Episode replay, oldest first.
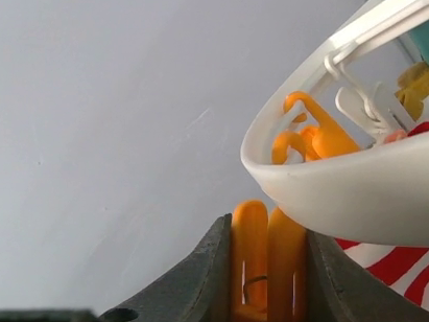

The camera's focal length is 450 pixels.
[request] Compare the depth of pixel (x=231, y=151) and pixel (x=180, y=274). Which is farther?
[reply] pixel (x=231, y=151)
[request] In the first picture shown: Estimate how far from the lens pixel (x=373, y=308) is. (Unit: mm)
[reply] 73 millimeters
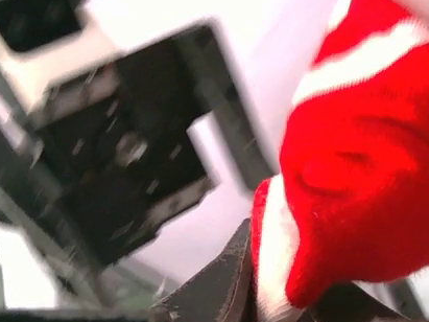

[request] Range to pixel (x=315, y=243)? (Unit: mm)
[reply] 79 millimeters
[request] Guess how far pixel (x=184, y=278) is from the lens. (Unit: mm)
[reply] 803 millimeters
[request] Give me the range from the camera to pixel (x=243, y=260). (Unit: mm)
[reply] 103 millimeters
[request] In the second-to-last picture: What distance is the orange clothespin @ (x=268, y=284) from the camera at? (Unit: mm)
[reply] 125 millimeters
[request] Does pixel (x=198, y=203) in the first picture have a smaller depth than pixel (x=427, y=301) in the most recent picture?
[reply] nope
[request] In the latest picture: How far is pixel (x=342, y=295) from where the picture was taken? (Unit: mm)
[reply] 81 millimeters
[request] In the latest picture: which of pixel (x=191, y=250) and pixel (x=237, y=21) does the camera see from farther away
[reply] pixel (x=191, y=250)
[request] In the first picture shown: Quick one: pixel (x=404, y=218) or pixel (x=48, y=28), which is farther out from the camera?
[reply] pixel (x=48, y=28)
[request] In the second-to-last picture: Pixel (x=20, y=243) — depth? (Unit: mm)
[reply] 575 millimeters
